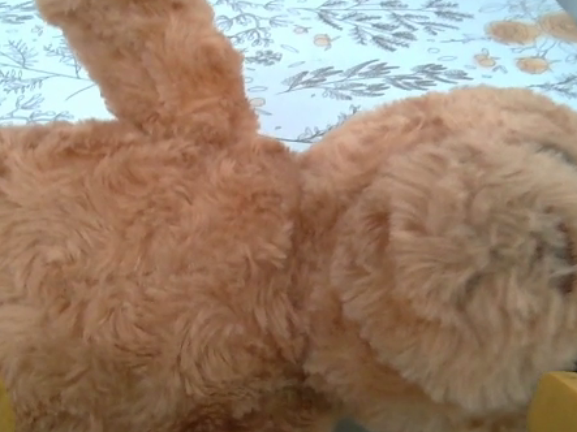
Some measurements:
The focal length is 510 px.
Seen from the camera, of the surface at (492, 233) and the surface at (89, 148) the further one is the surface at (89, 148).
Seen from the camera, of the surface at (401, 16) and the brown teddy bear seen at (241, 280) the further one is the surface at (401, 16).
The camera's distance to the surface at (138, 48) comes out to 14 centimetres.
From the viewpoint of this photo, the surface at (38, 402) is 12 centimetres away.
Between the surface at (89, 148) and the brown teddy bear seen at (241, 280), the distance is 5 centimetres.
